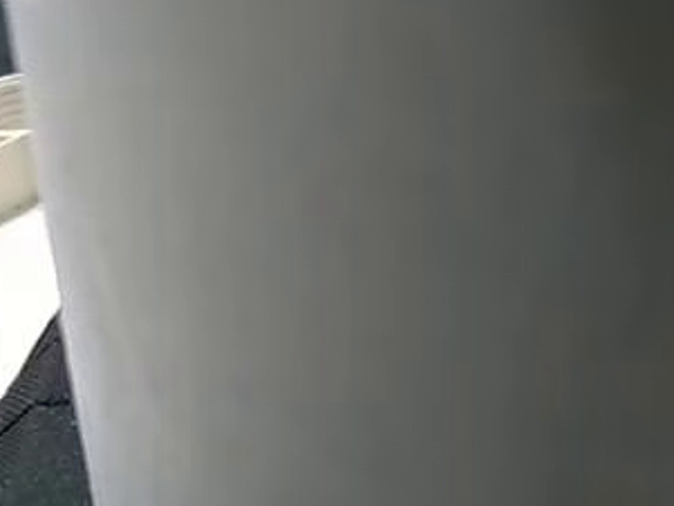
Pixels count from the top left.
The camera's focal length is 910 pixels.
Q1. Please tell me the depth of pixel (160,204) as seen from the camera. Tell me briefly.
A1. Approximately 48mm.

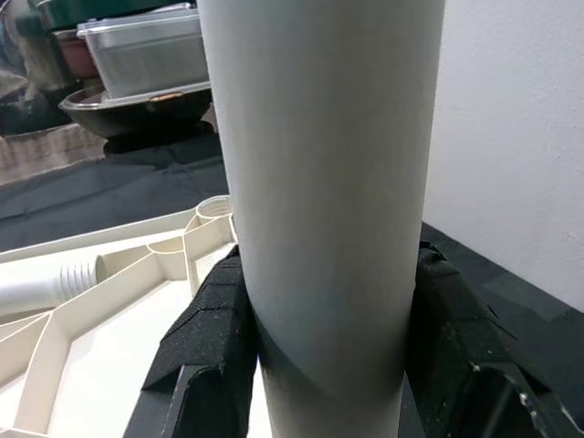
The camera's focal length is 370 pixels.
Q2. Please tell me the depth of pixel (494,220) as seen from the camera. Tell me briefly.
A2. Approximately 354mm.

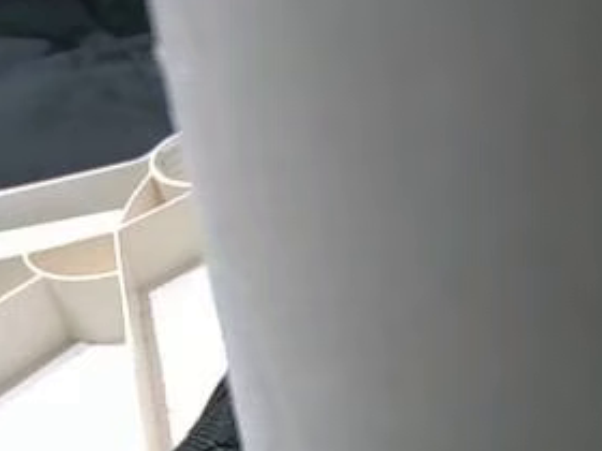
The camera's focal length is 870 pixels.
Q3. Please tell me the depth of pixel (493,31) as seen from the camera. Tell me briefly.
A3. Approximately 39mm.

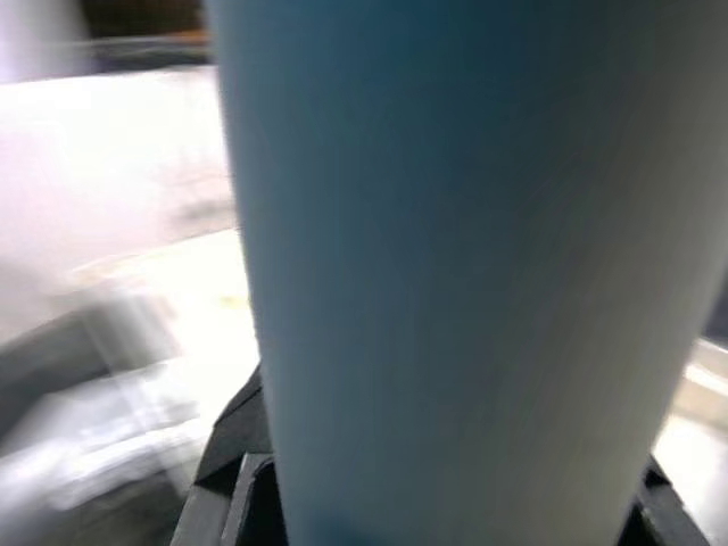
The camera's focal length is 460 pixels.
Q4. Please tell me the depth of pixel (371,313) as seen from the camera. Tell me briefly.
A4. Approximately 50mm.

